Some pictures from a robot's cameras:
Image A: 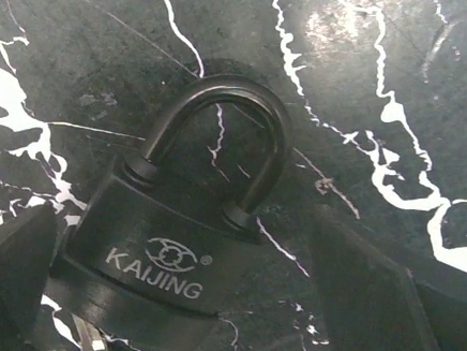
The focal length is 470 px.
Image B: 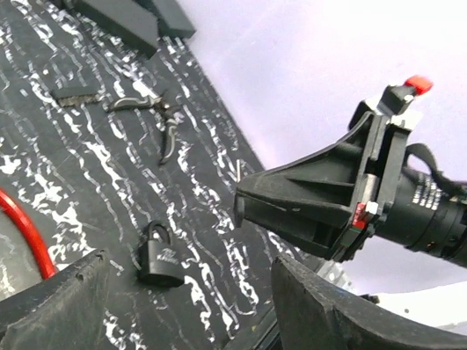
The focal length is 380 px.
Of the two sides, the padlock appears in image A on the left.
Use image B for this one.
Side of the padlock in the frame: left.
